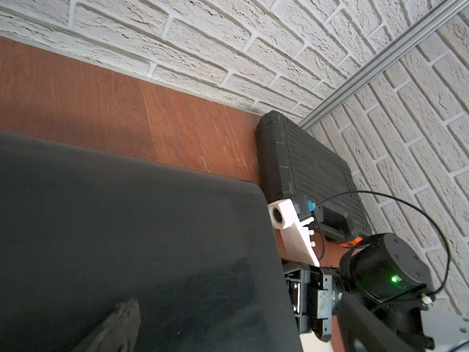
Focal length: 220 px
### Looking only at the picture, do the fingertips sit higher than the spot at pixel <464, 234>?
No.

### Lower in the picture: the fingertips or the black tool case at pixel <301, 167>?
The fingertips.

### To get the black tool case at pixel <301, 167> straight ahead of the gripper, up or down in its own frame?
Down.

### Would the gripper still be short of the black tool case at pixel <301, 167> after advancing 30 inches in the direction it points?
No.

